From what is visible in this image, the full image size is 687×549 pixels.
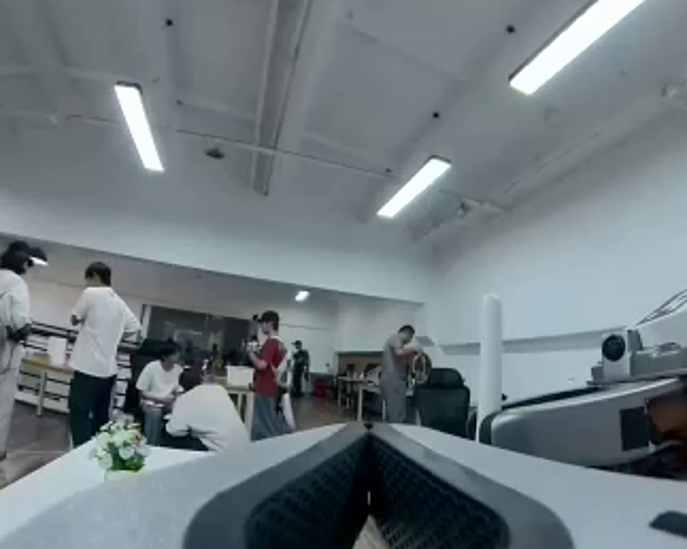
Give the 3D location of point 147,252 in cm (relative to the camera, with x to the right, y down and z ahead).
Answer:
(-262.8, -29.0, 398.1)

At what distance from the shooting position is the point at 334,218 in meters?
4.877

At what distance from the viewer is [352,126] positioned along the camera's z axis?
3.227 meters

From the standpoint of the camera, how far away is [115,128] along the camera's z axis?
3427mm

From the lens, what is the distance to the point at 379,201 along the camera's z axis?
4486 millimetres

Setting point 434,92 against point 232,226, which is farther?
point 232,226

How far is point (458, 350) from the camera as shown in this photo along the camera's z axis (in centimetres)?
443.7

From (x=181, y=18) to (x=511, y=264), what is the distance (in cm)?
429.0

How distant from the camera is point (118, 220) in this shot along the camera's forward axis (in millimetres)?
3942

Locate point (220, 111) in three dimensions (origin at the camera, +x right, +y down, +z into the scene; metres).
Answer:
(-1.411, -1.827, 3.292)

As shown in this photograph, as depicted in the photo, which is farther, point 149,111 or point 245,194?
point 245,194

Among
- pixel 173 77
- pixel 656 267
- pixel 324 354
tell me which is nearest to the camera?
pixel 656 267

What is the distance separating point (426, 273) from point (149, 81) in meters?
4.627

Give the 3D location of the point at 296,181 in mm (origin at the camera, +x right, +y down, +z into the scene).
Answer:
(-665, -1298, 4393)

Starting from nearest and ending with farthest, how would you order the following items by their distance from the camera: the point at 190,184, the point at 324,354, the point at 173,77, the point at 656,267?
the point at 656,267, the point at 173,77, the point at 190,184, the point at 324,354

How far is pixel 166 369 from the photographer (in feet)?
9.873

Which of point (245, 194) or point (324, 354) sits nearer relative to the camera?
point (245, 194)

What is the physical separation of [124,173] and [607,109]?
19.189 ft

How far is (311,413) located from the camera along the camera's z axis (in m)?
5.636

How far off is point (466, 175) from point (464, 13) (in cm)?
195.9

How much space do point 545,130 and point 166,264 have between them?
187.42 inches

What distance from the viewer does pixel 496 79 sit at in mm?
2277

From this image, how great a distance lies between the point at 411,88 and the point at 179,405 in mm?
3378
